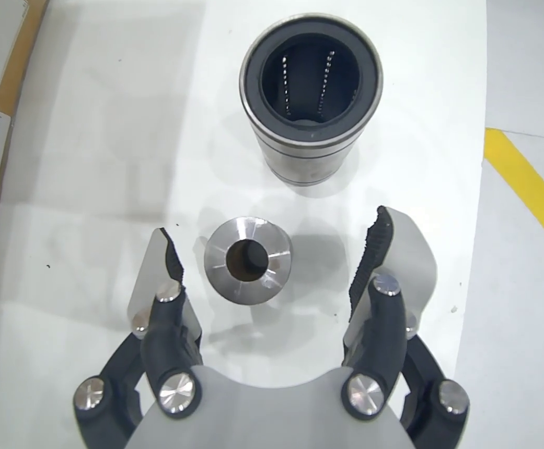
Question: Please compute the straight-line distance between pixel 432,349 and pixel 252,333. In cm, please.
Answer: I get 10.8 cm.

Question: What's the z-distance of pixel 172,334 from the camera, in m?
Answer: Somewhere near 0.076 m.

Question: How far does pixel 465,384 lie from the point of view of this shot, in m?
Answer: Depth: 0.623 m.

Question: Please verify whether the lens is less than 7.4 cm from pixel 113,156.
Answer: nope

